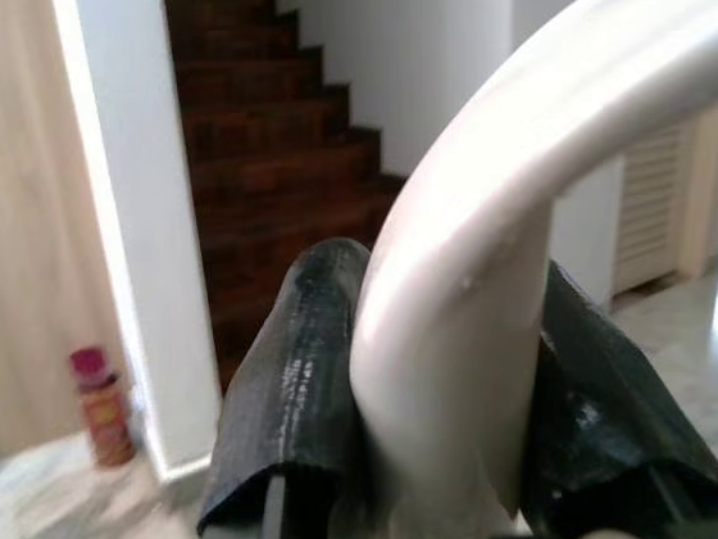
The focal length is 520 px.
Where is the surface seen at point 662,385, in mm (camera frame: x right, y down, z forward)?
(40, 15, 70)

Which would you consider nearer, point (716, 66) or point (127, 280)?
point (716, 66)

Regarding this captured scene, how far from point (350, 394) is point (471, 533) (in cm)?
2.3

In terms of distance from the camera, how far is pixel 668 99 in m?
0.055

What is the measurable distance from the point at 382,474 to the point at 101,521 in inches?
50.59

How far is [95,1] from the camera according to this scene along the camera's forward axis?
2.712ft

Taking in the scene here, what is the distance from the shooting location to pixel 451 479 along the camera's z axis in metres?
0.062

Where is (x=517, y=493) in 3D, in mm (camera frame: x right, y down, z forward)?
(20, 28, 66)

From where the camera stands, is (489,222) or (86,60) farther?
(86,60)

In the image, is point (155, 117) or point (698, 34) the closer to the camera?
point (698, 34)

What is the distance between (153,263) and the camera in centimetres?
95.5

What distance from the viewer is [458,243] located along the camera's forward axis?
0.065 m

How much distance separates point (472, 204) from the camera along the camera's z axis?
65mm

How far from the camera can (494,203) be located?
0.209ft

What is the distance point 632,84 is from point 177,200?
0.967 metres

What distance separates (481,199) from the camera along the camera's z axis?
0.064 m

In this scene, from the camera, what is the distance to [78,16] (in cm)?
82.3

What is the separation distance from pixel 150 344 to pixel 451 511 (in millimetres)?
1023

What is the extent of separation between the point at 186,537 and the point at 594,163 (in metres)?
1.200

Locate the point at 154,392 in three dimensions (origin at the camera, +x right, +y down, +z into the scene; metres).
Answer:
(-0.403, 0.241, 1.029)

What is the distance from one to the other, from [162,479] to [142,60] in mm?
823
